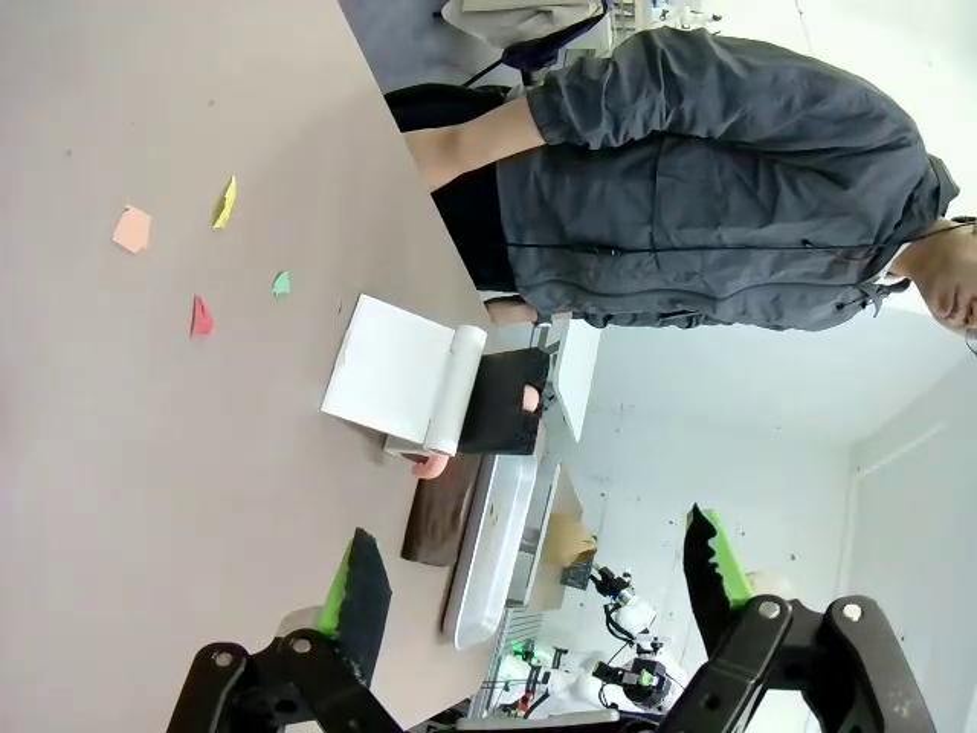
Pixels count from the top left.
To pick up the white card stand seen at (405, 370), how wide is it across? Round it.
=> 11 cm.
